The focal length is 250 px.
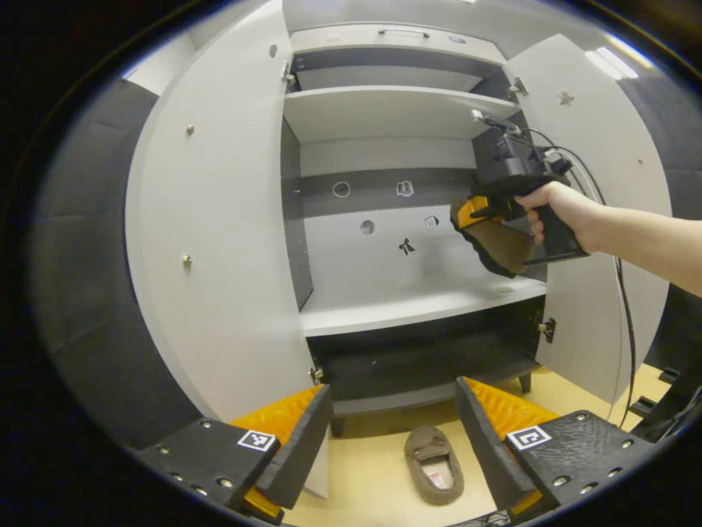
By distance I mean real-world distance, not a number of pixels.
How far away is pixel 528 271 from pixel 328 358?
0.520 metres

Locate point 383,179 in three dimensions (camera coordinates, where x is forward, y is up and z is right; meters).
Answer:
(0.577, 0.243, 0.077)

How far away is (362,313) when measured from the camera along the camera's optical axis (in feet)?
1.228

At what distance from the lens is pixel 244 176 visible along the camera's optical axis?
8.27 inches

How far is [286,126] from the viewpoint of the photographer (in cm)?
43.2

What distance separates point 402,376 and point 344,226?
41.4 centimetres

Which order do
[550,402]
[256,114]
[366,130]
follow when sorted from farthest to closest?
[366,130], [550,402], [256,114]

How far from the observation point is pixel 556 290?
0.324 metres

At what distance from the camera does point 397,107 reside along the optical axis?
412 millimetres

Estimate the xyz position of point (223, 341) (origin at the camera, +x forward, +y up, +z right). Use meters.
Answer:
(0.148, -0.062, -0.093)

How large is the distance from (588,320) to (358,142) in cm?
67.8

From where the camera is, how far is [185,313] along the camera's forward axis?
0.372ft

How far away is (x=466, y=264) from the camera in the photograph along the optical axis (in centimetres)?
61.2

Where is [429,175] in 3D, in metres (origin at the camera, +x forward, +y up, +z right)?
(0.576, 0.266, 0.201)

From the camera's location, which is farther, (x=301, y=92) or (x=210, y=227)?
(x=301, y=92)

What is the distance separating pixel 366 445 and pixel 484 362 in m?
0.322

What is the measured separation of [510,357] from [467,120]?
0.650m

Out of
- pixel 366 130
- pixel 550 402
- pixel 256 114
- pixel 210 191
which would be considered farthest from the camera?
pixel 366 130

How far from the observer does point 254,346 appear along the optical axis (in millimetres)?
192

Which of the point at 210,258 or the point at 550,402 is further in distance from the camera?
the point at 550,402

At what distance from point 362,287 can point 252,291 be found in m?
0.420

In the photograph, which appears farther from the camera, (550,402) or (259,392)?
(550,402)

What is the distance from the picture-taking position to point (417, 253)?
60.5 centimetres
